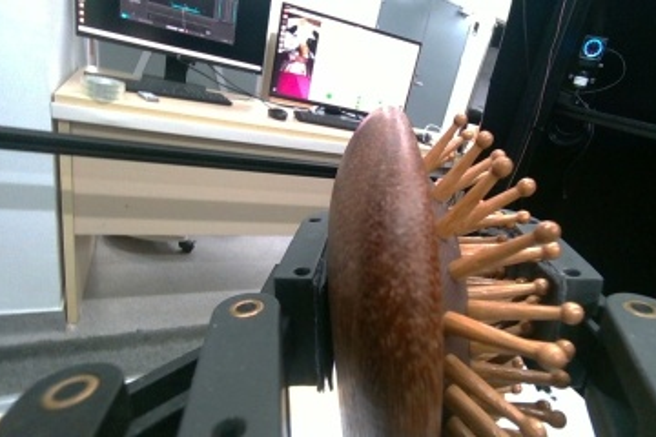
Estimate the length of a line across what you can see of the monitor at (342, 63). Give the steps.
Real size ≈ 61.1 cm
Opposite edges: (275, 49), (412, 79)
Size in the image = √((412 − 275)² + (79 − 49)²) = 140 px
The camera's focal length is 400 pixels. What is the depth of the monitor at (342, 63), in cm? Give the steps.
Depth = focal length × real size ÷ size in the image = 400 × 61.1 ÷ 140 = 174.6 cm
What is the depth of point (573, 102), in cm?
133.7
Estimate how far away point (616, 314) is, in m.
0.072
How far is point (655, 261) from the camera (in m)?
1.188
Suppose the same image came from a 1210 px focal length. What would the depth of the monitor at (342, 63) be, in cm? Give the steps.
Depth = focal length × real size ÷ size in the image = 1210 × 61.1 ÷ 140 = 528.1 cm
